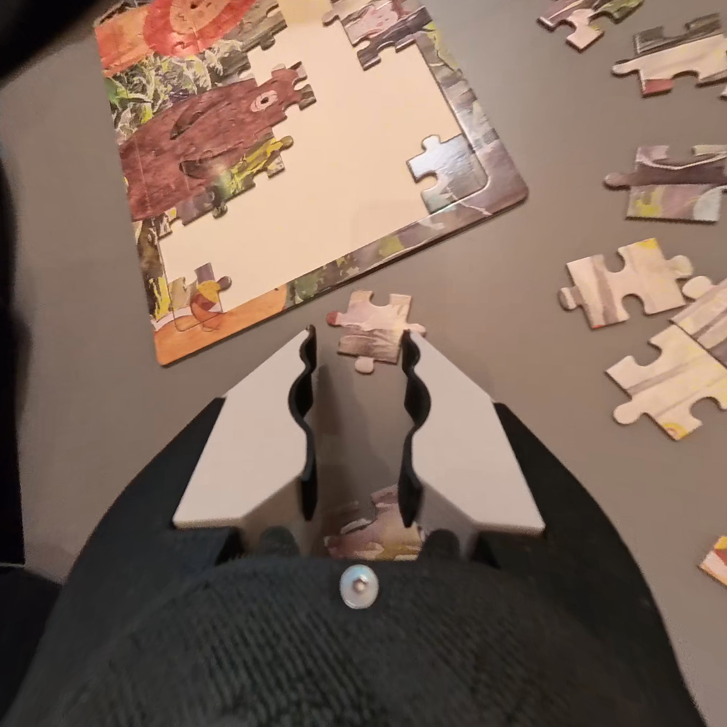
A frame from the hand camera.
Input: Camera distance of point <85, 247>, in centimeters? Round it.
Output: Maybe 22 cm.
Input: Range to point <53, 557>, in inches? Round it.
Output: I'd say 7 in.
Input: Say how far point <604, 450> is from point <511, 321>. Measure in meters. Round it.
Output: It's about 0.06 m.
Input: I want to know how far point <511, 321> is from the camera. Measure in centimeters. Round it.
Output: It's 15 cm away.
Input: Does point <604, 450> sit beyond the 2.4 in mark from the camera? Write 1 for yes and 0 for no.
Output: 1
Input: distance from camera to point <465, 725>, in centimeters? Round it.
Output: Its depth is about 4 cm.
